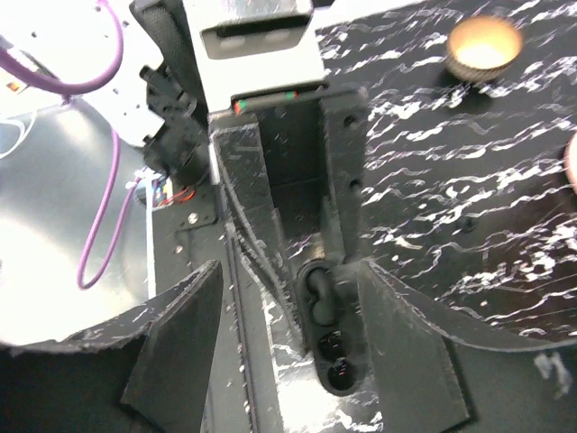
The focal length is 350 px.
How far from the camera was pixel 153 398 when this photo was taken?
0.255 ft

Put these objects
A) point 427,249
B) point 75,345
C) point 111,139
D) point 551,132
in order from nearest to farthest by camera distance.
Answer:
point 75,345, point 427,249, point 551,132, point 111,139

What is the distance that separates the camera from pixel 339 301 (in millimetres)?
166

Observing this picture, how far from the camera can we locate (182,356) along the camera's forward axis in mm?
97

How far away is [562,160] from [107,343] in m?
0.633

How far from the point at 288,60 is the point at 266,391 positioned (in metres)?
0.425

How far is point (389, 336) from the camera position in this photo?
102mm

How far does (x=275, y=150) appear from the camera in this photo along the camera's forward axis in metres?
0.179

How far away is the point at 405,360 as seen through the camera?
8.9 cm

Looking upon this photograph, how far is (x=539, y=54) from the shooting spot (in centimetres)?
58.6

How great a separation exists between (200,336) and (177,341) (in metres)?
0.024

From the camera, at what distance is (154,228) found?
0.574m

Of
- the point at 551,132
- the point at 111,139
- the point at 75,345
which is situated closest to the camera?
the point at 75,345

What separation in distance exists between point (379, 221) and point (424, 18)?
417 mm

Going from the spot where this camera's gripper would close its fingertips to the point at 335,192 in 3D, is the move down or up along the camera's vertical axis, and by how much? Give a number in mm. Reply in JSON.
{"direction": "up", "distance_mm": 33}

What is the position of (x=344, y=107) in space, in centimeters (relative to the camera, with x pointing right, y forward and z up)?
(2.4, 15.8, 5.0)

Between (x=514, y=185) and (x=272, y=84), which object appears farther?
(x=514, y=185)

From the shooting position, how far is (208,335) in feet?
0.411

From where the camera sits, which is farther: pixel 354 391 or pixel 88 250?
pixel 88 250

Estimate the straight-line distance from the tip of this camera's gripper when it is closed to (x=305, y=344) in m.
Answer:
0.049

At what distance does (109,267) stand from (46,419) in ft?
1.893

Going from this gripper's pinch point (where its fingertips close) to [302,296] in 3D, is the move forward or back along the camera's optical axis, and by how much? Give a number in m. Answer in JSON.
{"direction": "forward", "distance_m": 0.021}

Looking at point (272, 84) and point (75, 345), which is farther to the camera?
point (272, 84)

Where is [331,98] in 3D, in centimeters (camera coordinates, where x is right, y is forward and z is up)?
(1.8, 16.1, 5.6)

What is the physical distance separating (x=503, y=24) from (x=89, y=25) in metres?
0.583

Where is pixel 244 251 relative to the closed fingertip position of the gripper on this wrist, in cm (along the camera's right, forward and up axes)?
(-2.7, 6.8, 0.0)

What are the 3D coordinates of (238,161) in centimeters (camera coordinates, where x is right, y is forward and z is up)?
(-2.4, 16.0, 2.6)
